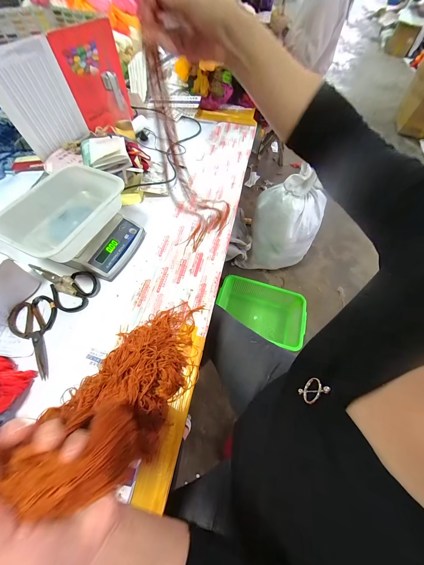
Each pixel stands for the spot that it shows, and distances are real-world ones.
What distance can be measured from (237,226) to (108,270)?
2.939 feet

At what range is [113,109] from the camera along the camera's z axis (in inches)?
29.53

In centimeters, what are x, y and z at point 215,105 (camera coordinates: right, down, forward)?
(2.0, -89.5, 106.5)

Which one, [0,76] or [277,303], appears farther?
[277,303]

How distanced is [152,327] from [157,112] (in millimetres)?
1062

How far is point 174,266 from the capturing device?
1.941ft

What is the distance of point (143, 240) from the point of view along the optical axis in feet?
2.080

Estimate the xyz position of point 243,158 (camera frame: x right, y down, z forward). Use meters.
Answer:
(0.132, -0.520, 0.879)

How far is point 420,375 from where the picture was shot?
156mm

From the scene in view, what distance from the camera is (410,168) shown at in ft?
0.845

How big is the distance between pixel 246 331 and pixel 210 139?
2.783 feet

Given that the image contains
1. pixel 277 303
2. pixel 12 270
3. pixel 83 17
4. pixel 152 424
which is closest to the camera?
pixel 152 424

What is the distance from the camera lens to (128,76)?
1081mm

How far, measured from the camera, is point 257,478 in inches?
13.62

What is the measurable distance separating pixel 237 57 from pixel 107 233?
0.467m

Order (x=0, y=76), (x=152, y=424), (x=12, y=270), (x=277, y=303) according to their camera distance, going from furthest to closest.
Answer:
(x=277, y=303), (x=0, y=76), (x=12, y=270), (x=152, y=424)

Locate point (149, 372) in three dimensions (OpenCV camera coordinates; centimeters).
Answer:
(-12.2, 17.6, 41.0)

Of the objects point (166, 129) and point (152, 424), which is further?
point (166, 129)

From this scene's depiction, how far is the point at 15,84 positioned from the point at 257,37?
28.11 inches

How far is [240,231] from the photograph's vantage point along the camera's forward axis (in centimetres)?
127.4

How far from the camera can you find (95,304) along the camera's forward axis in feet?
1.759

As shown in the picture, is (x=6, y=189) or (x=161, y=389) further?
(x=6, y=189)

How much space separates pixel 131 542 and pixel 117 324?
0.386m
